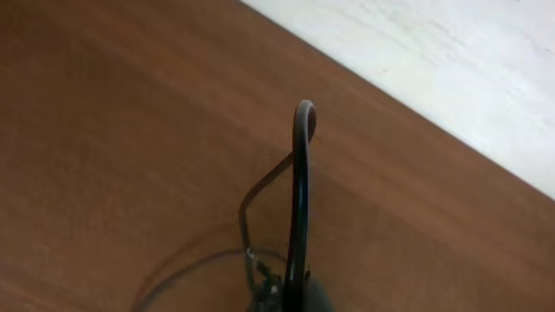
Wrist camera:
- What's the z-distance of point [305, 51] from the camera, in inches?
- roughly 23 inches
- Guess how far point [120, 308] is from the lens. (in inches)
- roughly 18 inches
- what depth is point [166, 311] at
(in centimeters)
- roughly 46 centimeters
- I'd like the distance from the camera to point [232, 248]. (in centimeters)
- roughly 50 centimeters
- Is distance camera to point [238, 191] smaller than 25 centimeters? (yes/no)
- no
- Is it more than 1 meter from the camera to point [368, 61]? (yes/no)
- no
